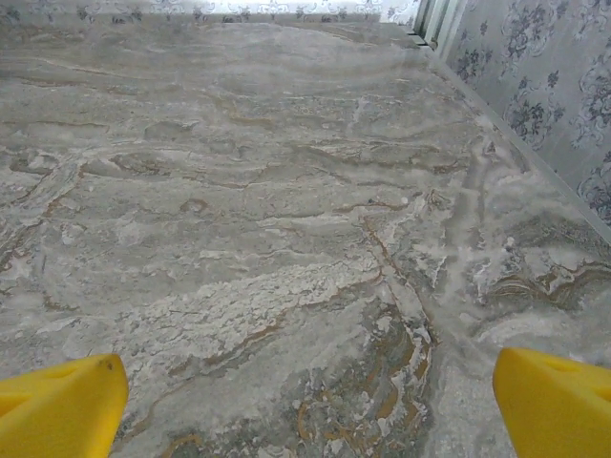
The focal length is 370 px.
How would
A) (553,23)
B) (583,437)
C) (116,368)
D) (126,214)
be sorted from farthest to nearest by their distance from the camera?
1. (553,23)
2. (126,214)
3. (116,368)
4. (583,437)

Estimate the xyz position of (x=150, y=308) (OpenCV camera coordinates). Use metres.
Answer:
(-0.070, 0.036, 0.166)

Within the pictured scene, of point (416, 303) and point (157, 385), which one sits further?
point (416, 303)

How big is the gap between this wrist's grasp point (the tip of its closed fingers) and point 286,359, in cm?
6.7

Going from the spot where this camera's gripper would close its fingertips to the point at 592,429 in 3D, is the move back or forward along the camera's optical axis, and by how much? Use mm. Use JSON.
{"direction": "back", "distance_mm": 29}

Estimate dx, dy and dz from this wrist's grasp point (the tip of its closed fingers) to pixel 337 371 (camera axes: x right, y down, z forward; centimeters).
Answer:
(1.2, 2.4, 6.1)

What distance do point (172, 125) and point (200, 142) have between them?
2.9 cm

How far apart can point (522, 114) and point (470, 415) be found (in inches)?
12.93

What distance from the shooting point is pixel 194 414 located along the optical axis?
0.458 feet

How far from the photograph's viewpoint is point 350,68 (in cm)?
33.9

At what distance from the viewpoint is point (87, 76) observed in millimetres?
293

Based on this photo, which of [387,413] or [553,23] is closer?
[387,413]

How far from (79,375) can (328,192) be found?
169mm

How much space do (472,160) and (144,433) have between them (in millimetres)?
247

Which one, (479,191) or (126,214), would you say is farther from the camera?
(479,191)

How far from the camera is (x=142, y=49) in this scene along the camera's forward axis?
33.2cm

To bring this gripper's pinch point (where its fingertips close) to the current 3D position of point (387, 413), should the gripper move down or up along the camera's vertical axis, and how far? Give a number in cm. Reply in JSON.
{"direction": "down", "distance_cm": 3.7}

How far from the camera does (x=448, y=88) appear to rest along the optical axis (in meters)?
0.328

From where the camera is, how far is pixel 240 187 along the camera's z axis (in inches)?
8.75

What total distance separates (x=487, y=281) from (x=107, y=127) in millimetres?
255

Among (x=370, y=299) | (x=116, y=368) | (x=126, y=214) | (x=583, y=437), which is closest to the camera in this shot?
(x=583, y=437)

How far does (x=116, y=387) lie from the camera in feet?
0.298

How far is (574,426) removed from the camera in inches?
2.68

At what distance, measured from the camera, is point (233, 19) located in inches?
16.13

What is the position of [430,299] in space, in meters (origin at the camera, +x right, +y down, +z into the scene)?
(0.060, 0.034, 0.181)

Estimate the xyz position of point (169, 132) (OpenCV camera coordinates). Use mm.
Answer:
(-94, -66, 253)

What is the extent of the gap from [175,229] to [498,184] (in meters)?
0.204
